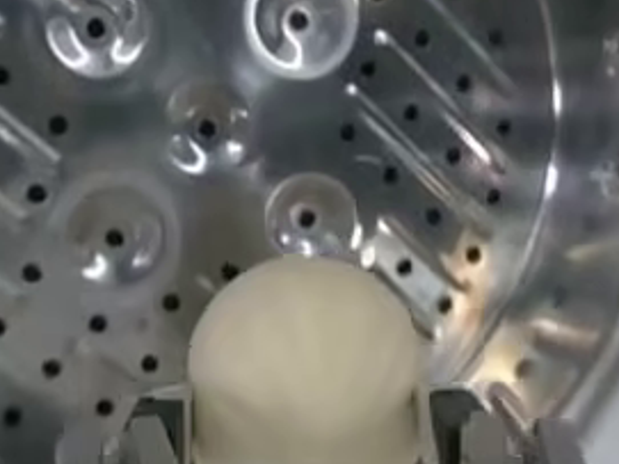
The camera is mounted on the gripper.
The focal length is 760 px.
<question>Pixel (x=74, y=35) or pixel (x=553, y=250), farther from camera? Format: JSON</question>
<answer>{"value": "pixel (x=553, y=250)"}</answer>
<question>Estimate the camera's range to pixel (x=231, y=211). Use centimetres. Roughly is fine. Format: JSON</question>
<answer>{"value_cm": 27}</answer>
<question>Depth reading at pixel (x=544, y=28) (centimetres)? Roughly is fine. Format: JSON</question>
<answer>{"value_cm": 29}</answer>
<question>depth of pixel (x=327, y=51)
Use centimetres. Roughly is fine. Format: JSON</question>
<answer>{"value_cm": 28}</answer>
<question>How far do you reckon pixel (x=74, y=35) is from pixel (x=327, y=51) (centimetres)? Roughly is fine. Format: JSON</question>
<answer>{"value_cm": 9}</answer>
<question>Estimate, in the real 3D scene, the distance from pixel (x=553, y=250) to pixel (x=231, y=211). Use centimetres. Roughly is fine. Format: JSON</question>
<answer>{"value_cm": 12}</answer>
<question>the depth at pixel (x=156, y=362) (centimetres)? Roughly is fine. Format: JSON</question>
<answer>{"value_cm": 28}</answer>
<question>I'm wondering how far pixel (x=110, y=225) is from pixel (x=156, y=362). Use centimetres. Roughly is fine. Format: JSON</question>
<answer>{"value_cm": 6}</answer>
